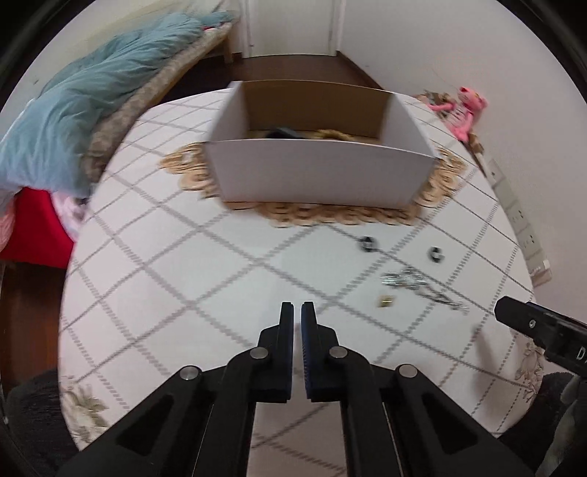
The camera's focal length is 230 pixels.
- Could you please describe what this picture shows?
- A black gripper reaches over a table with a white patterned cover, on which there are an open box and a few small items, with a bed or couch holding blue fabric in the background.
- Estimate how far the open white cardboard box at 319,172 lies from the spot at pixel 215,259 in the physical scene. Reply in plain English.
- That's roughly 0.106 m.
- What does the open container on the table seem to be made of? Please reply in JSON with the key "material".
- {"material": "cardboard"}
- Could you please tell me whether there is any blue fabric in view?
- Yes, at the upper left.
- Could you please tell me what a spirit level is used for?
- A spirit level is used to check whether a surface is perfectly horizontal or vertical.
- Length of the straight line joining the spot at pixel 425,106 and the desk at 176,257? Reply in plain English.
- Just about 0.486 m.
